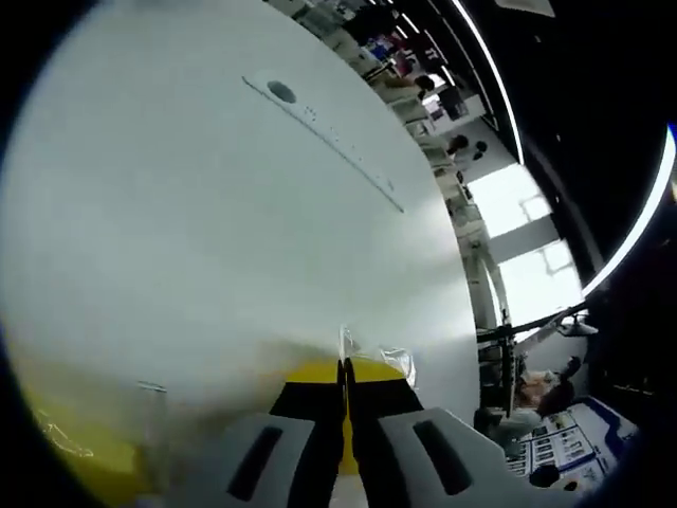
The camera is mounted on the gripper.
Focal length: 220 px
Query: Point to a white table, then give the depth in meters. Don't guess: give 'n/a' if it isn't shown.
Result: x=212, y=212, 0.1 meters
